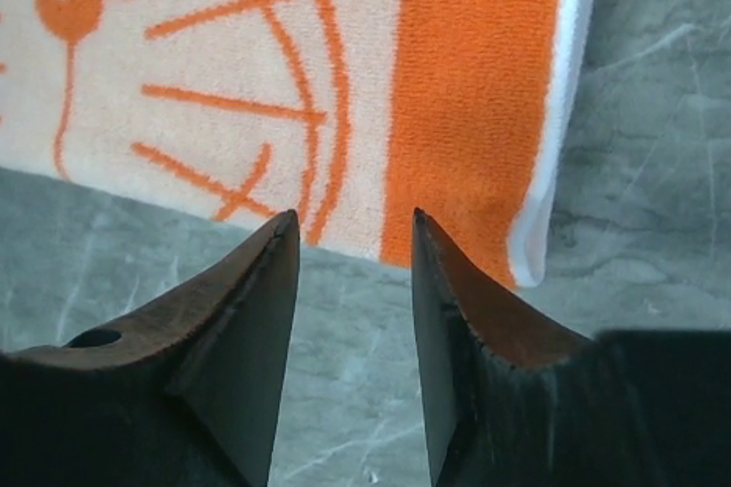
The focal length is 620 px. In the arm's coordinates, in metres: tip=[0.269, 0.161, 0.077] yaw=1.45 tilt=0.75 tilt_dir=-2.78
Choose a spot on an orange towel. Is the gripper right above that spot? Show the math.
Orange towel: at (225, 0)
Going straight down, the gripper lands at: (416, 182)
Gap right in the image ≈ -0.065 m
Gap up in the image ≈ 0.055 m
Image right, in the arm's axes = (cos(yaw), sin(yaw)) = (cos(1.45), sin(1.45)) = (0.121, 0.993)
Image up, in the arm's axes = (-sin(yaw), cos(yaw)) = (-0.993, 0.121)
Move = gap right · image right + gap up · image up = -0.065 · (0.121, 0.993) + 0.055 · (-0.993, 0.121) = (-0.062, -0.058) m
New position = tip + move = (0.269, 0.161) + (-0.062, -0.058) = (0.207, 0.103) m
Length of the move = √((-0.062)² + (-0.058)²) = 0.085 m
Lined up (within 0.02 m)? 0.085 ≥ 0.02, so no
